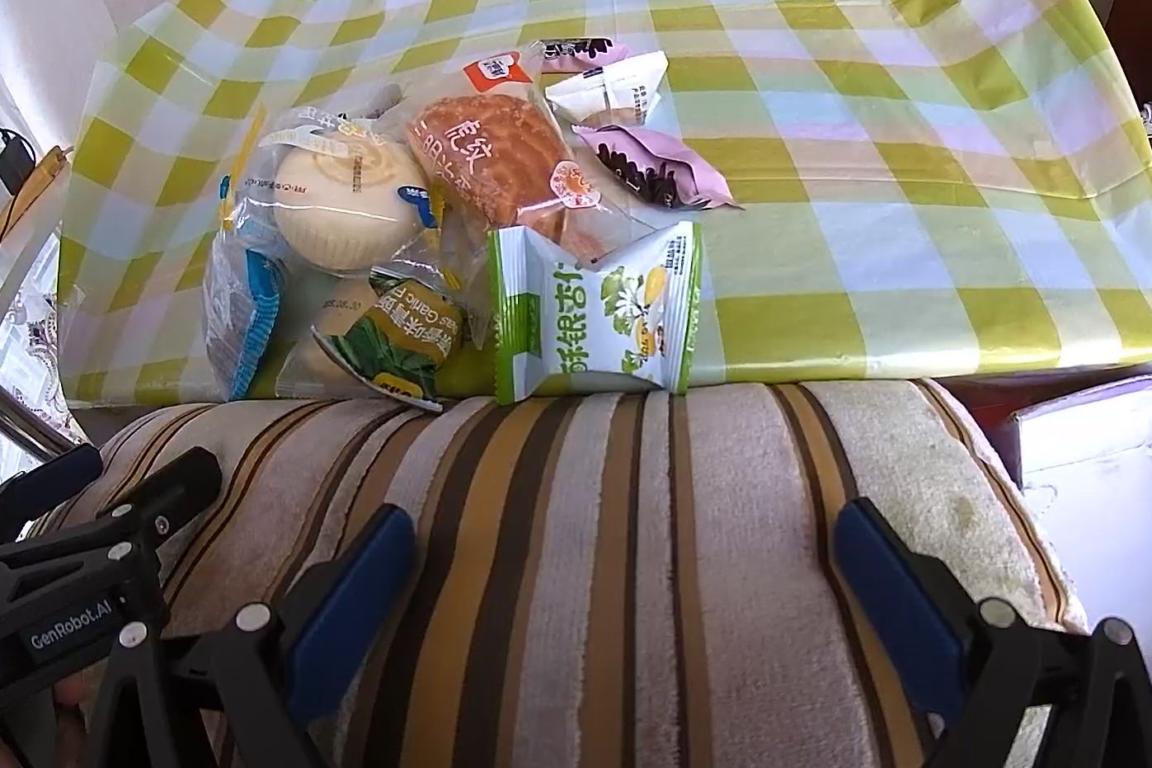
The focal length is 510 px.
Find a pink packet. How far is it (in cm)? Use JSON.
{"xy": [648, 160], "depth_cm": 21.7}
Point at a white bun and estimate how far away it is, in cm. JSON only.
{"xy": [340, 216], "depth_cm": 16.3}
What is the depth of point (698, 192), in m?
0.202
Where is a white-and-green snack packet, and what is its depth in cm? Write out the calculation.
Position in the image: (611, 324)
Edge pixels: (495, 315), (699, 304)
Size in the image = sqrt((699 - 495)^2 + (315 - 304)^2) = 204 px
Real size ≈ 6.8 cm
Depth = focal length * real size / size in the image = 510 * 6.8 / 204 = 17.0 cm
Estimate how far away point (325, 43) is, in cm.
40.1
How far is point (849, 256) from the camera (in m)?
0.207
